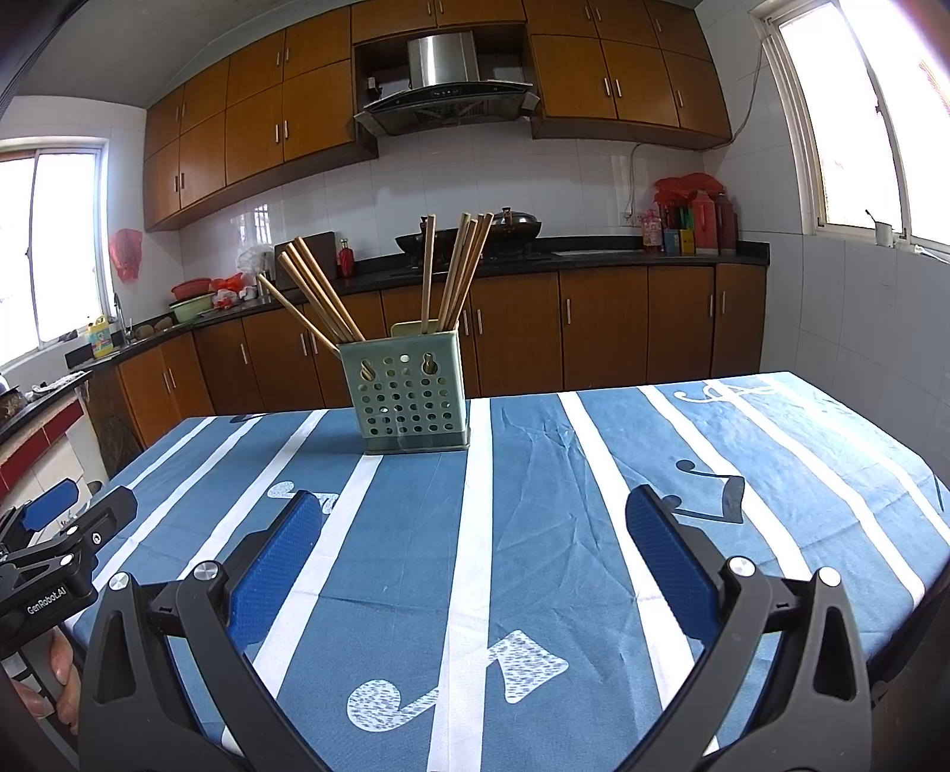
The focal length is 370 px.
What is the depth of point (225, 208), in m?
1.82
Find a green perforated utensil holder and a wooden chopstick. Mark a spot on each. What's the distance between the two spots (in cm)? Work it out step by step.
Green perforated utensil holder: at (404, 382), depth ≈ 39.2 cm
Wooden chopstick: at (357, 336), depth ≈ 37.2 cm
Difference across the image ≈ 6.7 cm
Depth difference = 39.2 - 37.2 = 2.0 cm
Straight-line distance = sqrt(difference across the image^2 + depth difference^2) = sqrt(6.7^2 + 2.0^2) = 7.0 cm
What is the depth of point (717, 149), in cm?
147.2
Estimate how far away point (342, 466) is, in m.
0.41
